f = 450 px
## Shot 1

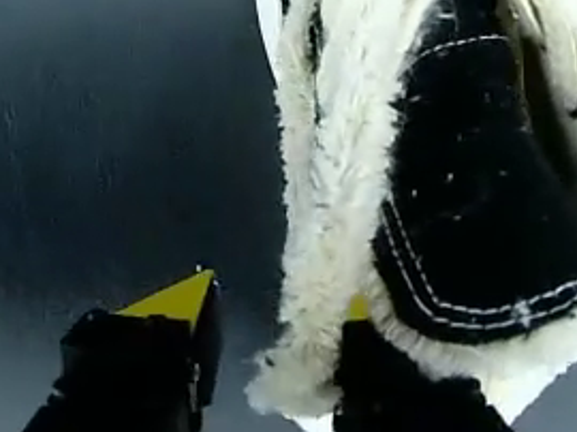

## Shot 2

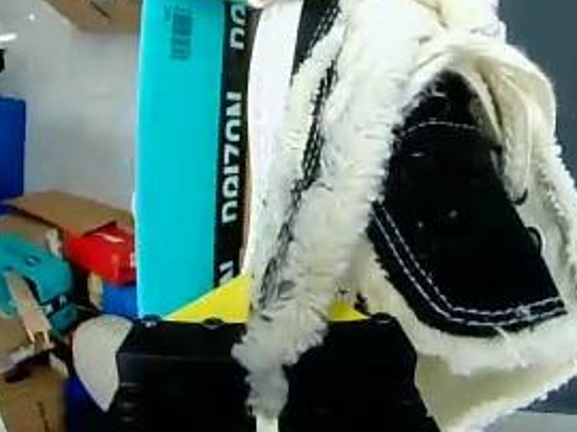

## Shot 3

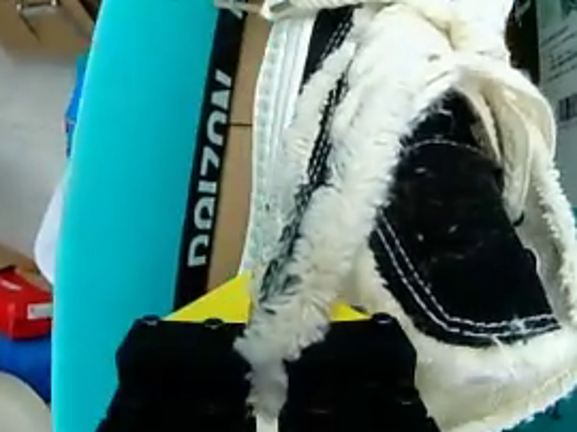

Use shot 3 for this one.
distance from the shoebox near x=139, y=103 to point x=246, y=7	10.9 cm.
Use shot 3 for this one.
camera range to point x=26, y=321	101.8 cm.
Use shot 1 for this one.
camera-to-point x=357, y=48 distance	7.1 cm.
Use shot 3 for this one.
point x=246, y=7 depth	25.7 cm.
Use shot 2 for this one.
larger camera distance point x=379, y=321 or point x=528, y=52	Point x=528, y=52.
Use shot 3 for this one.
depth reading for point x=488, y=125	11.6 cm.
